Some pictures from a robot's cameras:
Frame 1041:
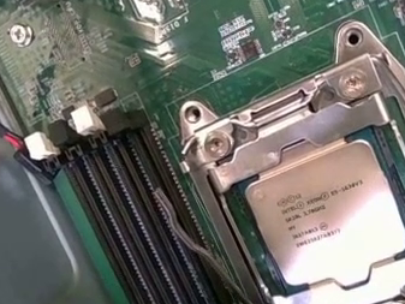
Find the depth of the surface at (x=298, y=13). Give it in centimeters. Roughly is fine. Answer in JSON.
{"estimate_cm": 15}

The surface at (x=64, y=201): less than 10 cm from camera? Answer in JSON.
{"estimate": false}

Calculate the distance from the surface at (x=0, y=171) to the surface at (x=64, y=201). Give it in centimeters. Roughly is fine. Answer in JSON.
{"estimate_cm": 3}

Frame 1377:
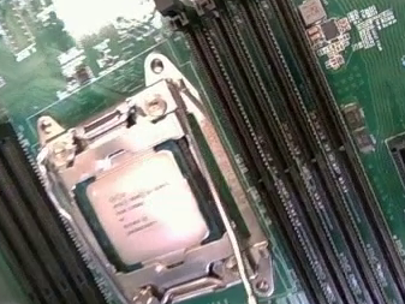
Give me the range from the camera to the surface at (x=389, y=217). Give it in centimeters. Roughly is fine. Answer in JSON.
{"estimate_cm": 17}

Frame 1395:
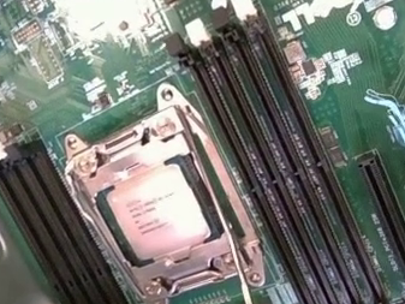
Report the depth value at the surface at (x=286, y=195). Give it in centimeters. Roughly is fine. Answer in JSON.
{"estimate_cm": 20}

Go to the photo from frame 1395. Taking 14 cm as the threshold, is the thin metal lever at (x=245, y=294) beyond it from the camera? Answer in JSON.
{"estimate": true}

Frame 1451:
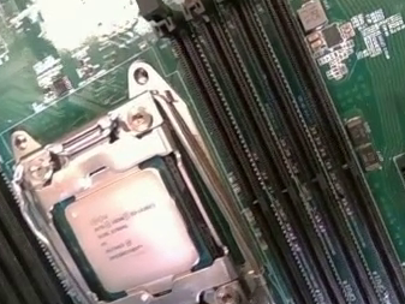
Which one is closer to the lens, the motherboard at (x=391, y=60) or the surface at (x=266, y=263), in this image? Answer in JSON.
{"estimate": "motherboard at (x=391, y=60)"}

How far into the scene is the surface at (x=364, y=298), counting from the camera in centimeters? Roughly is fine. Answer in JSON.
{"estimate_cm": 15}

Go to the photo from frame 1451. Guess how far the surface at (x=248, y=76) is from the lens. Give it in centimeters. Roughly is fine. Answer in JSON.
{"estimate_cm": 15}

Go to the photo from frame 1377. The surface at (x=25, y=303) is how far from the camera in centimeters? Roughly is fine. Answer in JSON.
{"estimate_cm": 23}

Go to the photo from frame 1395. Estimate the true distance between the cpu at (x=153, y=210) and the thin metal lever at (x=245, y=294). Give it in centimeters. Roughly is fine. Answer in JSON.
{"estimate_cm": 6}

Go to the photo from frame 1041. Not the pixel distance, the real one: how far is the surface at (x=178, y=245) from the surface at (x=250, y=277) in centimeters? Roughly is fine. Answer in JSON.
{"estimate_cm": 3}

